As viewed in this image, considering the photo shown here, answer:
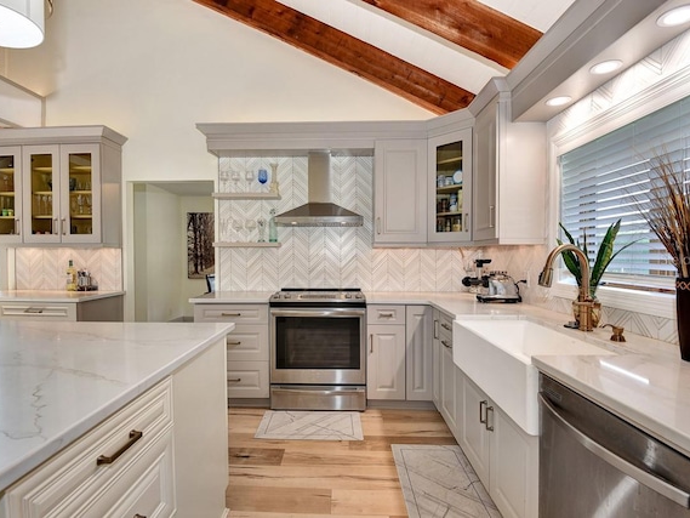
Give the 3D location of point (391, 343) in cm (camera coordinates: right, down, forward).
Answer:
(38, 70, 306)

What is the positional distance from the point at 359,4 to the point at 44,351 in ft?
9.31

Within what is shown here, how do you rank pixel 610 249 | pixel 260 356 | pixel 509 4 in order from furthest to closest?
pixel 260 356 → pixel 509 4 → pixel 610 249

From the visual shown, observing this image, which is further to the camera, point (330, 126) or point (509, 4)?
point (330, 126)

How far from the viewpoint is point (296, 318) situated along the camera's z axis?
10.0 feet

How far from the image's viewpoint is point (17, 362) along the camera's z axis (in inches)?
44.7

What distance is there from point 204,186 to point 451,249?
9.65ft

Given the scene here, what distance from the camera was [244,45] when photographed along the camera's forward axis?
3.75 meters

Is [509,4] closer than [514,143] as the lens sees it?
Yes

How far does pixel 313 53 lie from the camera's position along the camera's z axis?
3.70 metres

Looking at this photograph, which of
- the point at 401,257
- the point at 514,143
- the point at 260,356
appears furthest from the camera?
the point at 401,257

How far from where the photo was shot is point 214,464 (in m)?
1.61

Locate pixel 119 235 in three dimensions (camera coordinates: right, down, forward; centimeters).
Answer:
(-238, -24, 381)

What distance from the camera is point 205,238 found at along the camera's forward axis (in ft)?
19.3

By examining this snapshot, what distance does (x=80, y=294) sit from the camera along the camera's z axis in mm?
3520

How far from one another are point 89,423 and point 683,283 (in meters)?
1.80

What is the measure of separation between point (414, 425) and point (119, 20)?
4870 mm

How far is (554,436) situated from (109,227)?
4.00 metres

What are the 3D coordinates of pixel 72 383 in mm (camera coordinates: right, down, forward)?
(-723, 331, 954)

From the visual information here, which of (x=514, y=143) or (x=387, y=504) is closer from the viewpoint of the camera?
(x=387, y=504)

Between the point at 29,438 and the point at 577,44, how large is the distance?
2.37m

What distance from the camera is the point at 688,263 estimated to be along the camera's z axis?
1.29 meters

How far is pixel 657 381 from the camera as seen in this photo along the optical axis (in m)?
1.09
